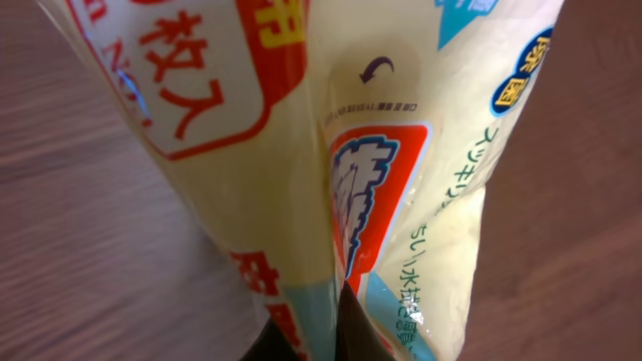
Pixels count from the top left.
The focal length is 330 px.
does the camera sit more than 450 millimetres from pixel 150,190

no

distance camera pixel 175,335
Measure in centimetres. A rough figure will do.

It's 20 centimetres away.

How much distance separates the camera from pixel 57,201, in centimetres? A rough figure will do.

Somewhere near 18 centimetres.

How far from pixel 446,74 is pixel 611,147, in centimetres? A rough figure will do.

Around 27 centimetres.

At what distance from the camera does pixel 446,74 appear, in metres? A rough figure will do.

About 0.10 metres from the camera.

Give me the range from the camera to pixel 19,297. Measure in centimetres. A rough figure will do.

I'd estimate 18 centimetres.

